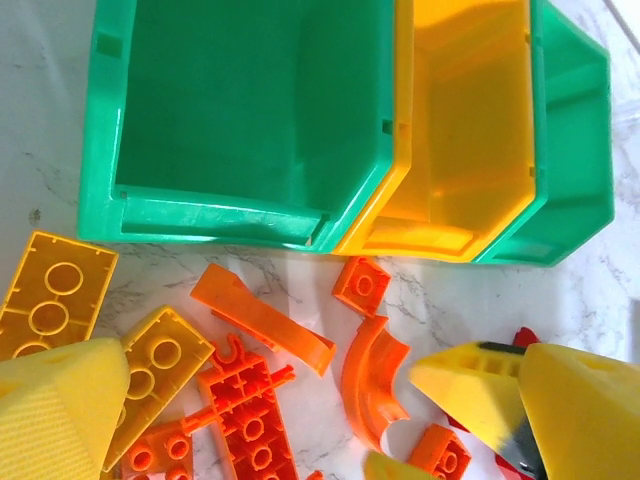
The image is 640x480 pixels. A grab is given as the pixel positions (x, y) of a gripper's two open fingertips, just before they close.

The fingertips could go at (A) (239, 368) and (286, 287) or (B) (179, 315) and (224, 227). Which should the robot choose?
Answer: A

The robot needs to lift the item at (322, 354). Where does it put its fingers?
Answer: [[237, 354], [274, 292]]

